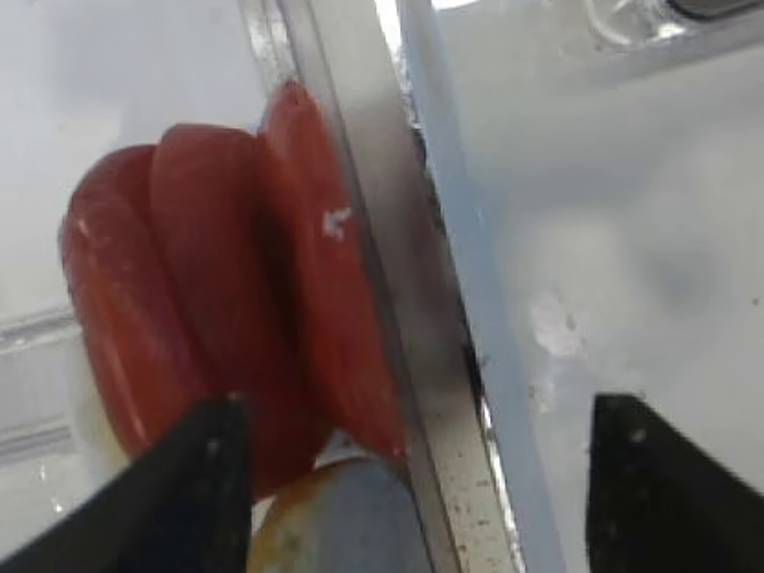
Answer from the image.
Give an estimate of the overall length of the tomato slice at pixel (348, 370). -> 7.2 centimetres end to end.
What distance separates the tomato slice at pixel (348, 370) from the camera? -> 17.1 centimetres or so.
